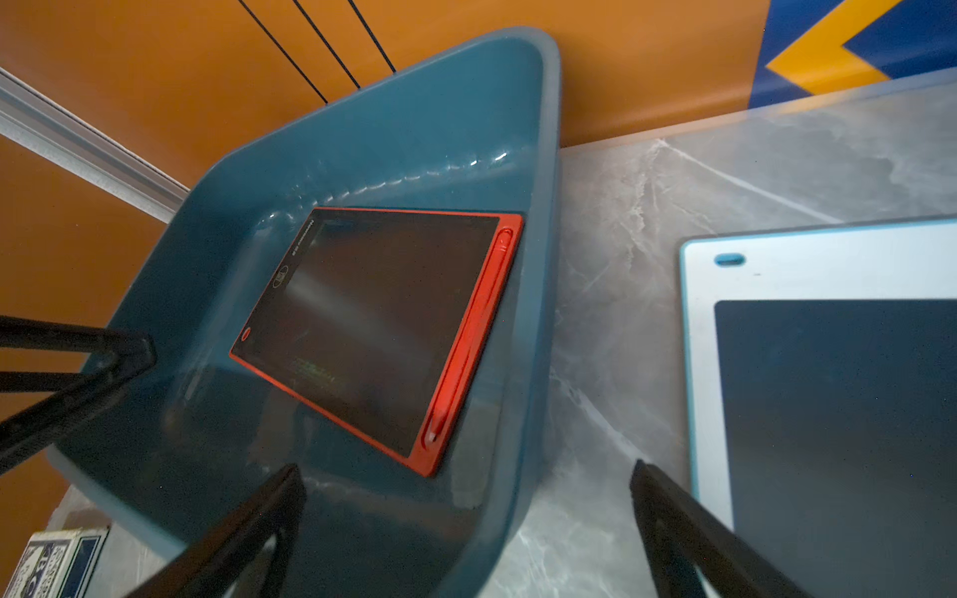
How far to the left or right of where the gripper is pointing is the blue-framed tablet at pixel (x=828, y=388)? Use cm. Right by 12.5 centimeters
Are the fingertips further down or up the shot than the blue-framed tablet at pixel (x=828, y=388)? Down
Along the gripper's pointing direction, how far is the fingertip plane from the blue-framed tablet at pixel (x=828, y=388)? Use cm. 2.9 centimeters
